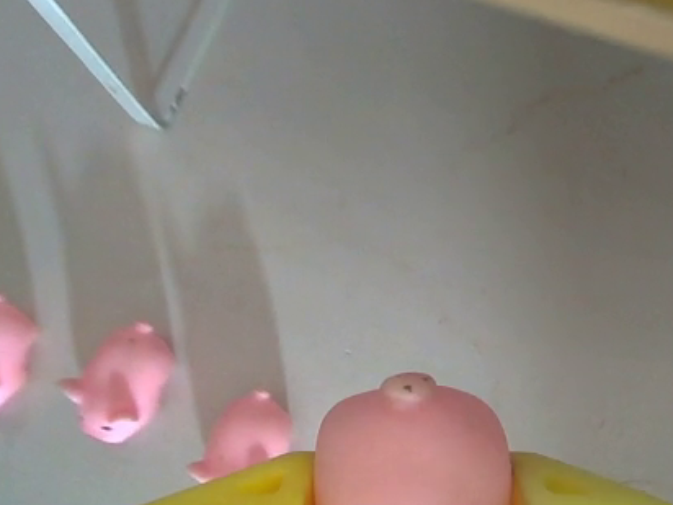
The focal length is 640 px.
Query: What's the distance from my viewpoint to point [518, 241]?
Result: 26.9 centimetres.
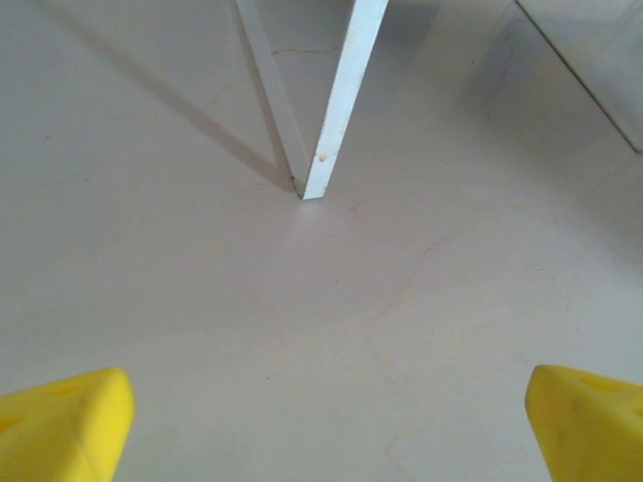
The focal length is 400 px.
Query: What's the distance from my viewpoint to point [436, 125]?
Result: 26.6 centimetres.
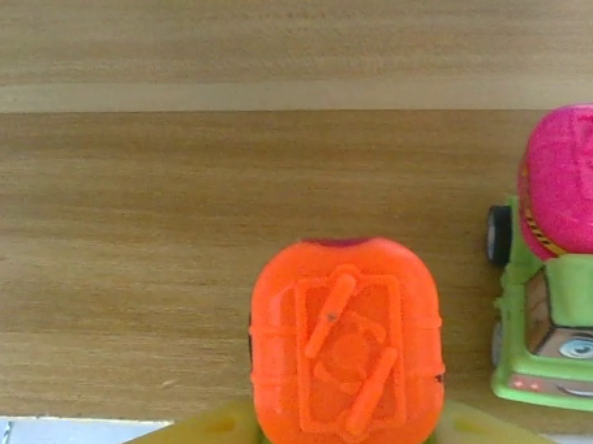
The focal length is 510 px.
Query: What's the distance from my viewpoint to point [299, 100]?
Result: 13.9 centimetres.
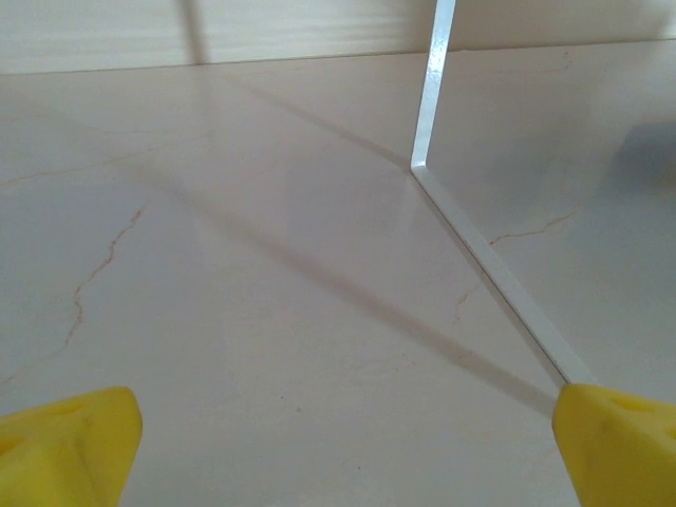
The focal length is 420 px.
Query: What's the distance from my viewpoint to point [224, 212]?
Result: 25.1 centimetres.
